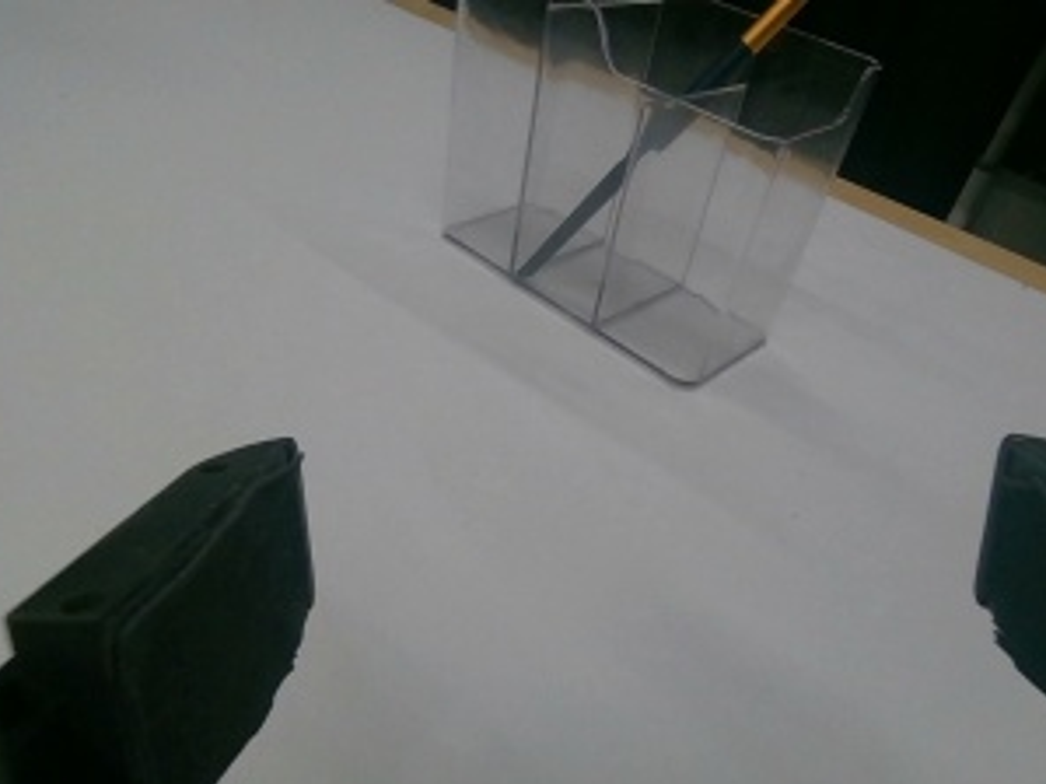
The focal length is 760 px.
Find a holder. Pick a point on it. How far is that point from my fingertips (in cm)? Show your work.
Where the fingertips would meet: pixel (636, 463), depth ~ 11.2 cm
Holder: pixel (585, 110), depth ~ 23.5 cm
Forward = object depth - fingertip depth = 23.5 - 11.2 = 12.3 cm
Right of the fingertips ~ -0.6 cm
Down from the fingertips ~ -10.2 cm
Distance = sqrt(forward**2 + right**2 + down**2) = sqrt(12.3**2 + (-0.6)**2 + (-10.2)**2) = 16.0 cm
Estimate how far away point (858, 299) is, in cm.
33.3
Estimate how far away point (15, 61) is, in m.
0.349
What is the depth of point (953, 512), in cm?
23.4
